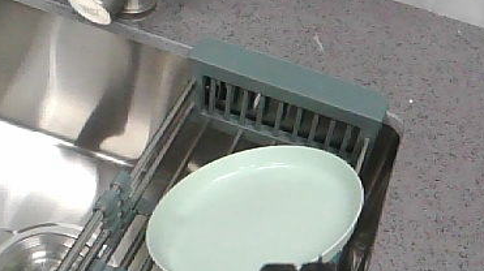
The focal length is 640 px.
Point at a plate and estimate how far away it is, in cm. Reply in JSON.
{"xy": [258, 207], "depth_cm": 56.6}
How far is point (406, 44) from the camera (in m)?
0.666
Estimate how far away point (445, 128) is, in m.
0.595
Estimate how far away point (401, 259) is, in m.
0.493
